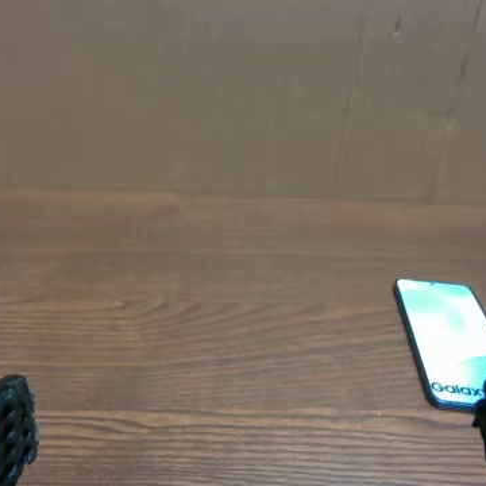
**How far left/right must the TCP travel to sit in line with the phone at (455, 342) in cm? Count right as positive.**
+17.6

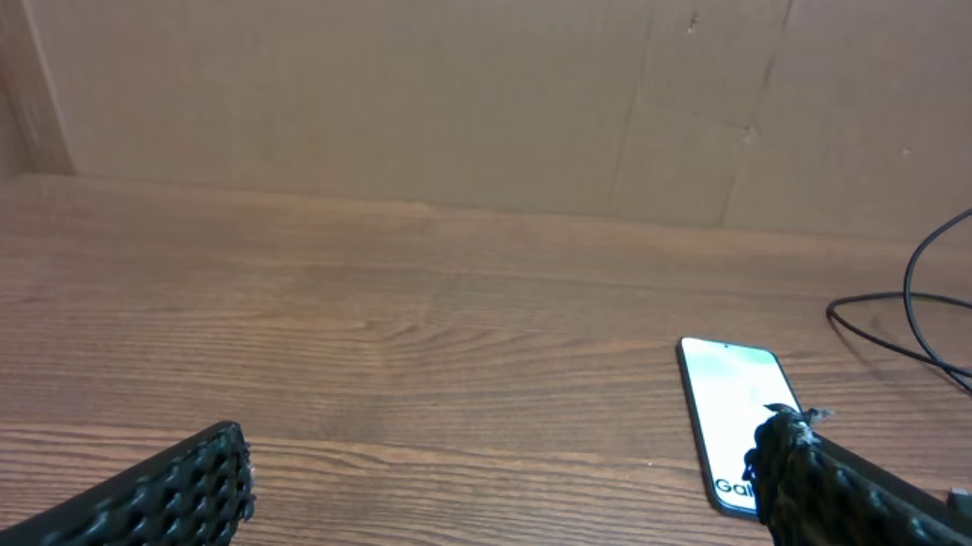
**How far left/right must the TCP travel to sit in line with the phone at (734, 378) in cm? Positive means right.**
+18.3

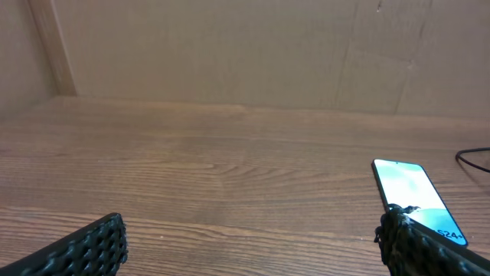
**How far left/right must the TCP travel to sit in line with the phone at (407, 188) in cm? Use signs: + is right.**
+23.2

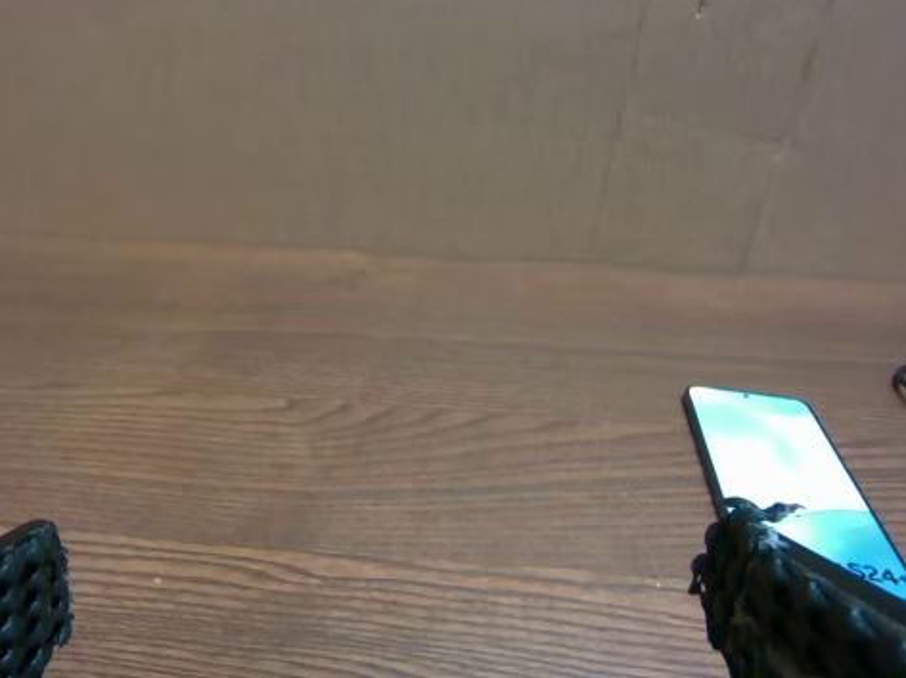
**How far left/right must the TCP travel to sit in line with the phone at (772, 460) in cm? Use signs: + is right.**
+23.2

